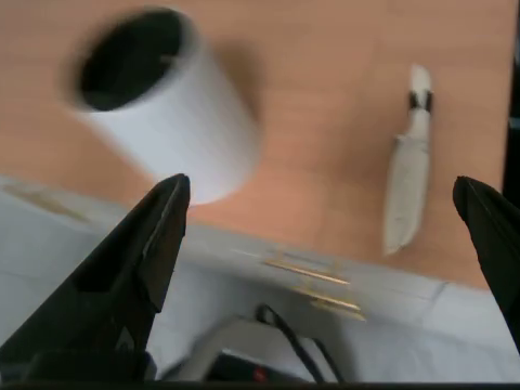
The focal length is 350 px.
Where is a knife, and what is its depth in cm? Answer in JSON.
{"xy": [408, 163], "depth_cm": 45.9}
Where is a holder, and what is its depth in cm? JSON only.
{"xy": [165, 103], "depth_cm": 33.9}
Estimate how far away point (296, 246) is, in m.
0.457
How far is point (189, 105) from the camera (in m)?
0.359
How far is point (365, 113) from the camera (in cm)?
52.5
